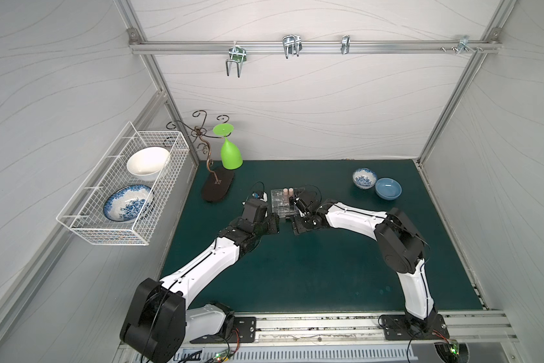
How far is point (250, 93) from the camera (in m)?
0.991
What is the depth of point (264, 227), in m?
0.728
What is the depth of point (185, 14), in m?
0.779
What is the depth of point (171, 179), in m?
0.711
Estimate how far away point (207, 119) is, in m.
0.938
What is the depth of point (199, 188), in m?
1.120
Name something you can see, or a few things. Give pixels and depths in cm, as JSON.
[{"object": "aluminium cross rail", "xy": [456, 44], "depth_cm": 80.1}, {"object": "aluminium base rail", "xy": [306, 331], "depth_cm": 75.3}, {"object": "blue floral plate", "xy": [124, 204], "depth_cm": 65.3}, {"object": "blue floral bowl", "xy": [364, 178], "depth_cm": 114.6}, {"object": "metal clip hook", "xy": [345, 45], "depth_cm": 80.2}, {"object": "white wire basket", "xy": [119, 201], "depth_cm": 64.3}]
